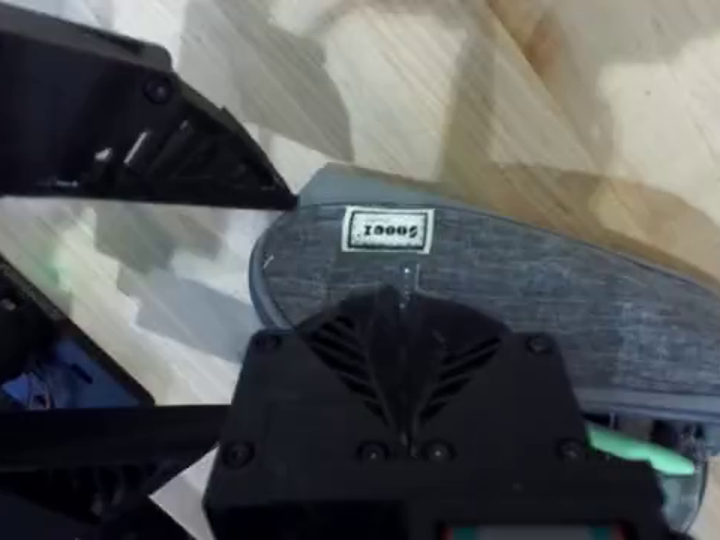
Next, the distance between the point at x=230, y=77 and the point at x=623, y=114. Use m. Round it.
0.18 m.

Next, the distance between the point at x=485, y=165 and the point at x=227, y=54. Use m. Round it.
0.13 m.

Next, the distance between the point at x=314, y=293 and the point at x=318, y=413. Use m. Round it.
0.10 m.

